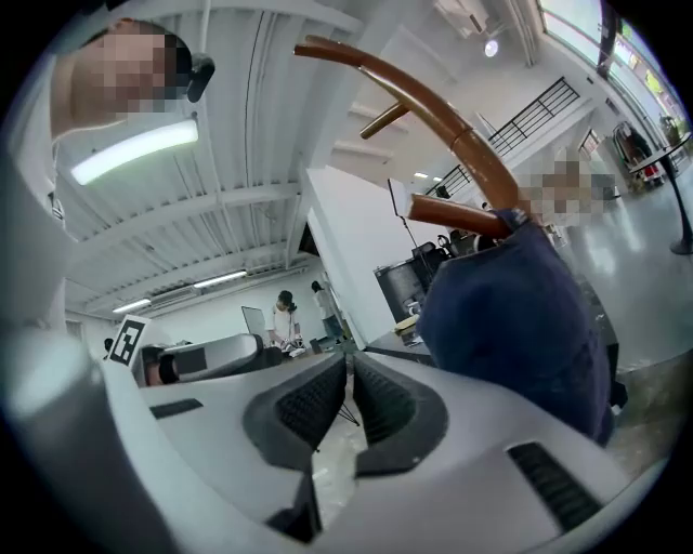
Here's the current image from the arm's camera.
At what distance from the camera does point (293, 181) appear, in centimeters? It's 211.6cm away.
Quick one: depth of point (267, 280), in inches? About 161.8in.
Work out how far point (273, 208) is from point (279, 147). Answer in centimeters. My estimate is 109.6cm.
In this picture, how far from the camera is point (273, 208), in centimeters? 245.0cm, roughly.
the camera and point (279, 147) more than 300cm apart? no
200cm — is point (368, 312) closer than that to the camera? yes
